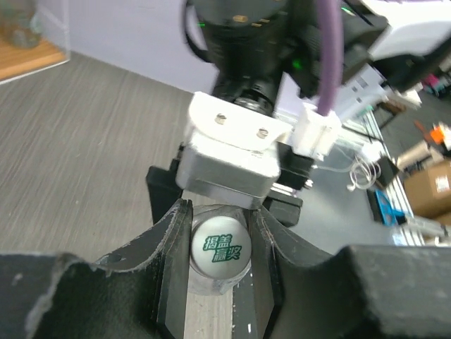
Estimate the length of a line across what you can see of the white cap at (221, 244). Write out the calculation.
True size ≈ 2.8 cm
Opposite edges: (221, 216), (221, 279)
Apparent size = 279 − 216 = 63 px
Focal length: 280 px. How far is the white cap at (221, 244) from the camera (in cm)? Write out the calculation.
Depth = focal length × true size ÷ apparent size = 280 × 2.8 ÷ 63 = 12.4 cm
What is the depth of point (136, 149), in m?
0.565
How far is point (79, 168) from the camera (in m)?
0.495
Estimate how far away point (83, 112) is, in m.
0.561
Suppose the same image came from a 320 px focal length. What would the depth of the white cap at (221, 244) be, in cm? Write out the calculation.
Depth = focal length × true size ÷ apparent size = 320 × 2.8 ÷ 63 = 14.2 cm
